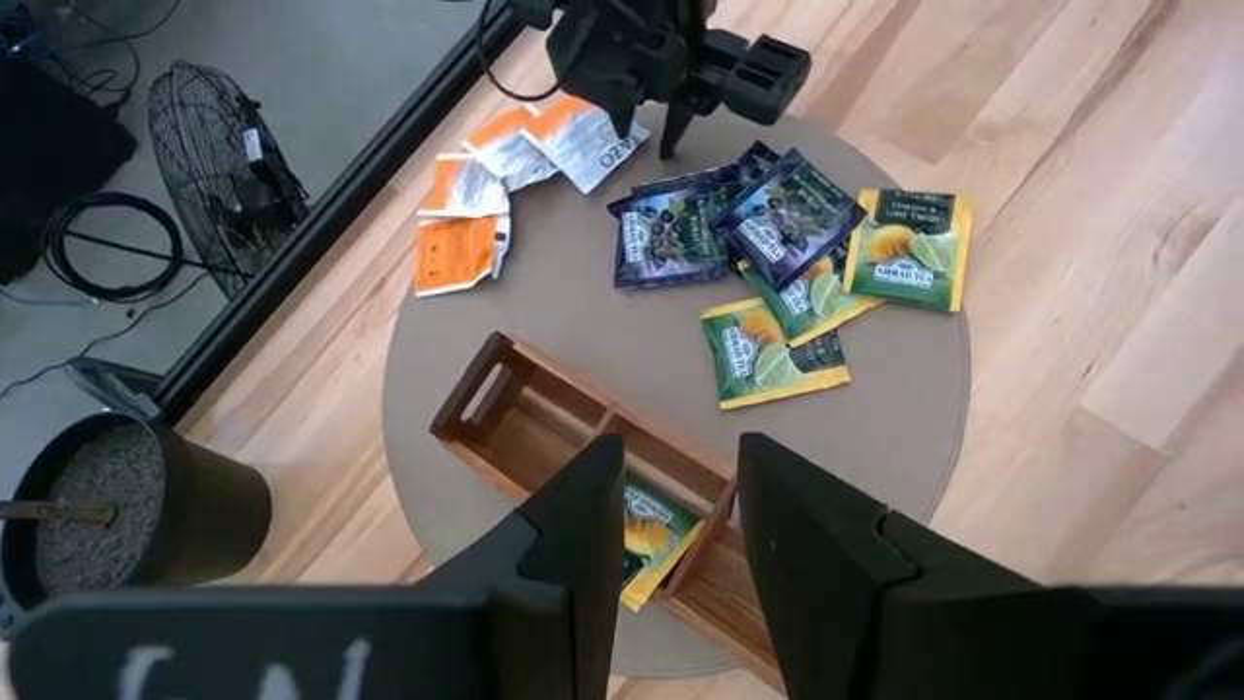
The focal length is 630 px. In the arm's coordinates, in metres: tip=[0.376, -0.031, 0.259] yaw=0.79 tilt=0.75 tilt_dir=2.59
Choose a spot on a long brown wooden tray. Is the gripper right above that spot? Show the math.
Long brown wooden tray: at (510, 411)
Going straight down, the gripper lands at: (748, 561)
Offset right in the image ~ -0.144 m
Offset up in the image ~ 0.094 m
Image right, in the arm's axes = (cos(yaw), sin(yaw)) = (cos(0.79), sin(0.79)) = (0.704, 0.710)
Image up, in the arm's axes = (-sin(yaw), cos(yaw)) = (-0.710, 0.704)
Move = offset right * image right + offset up * image up = -0.144 * (0.704, 0.710) + 0.094 * (-0.710, 0.704) = (-0.168, -0.036) m
New position = tip + move = (0.376, -0.031) + (-0.168, -0.036) = (0.208, -0.067) m
Length of the move = sqrt((-0.168)**2 + (-0.036)**2) = 0.172 m
Lined up (within 0.02 m)? 0.172 >= 0.02, so no
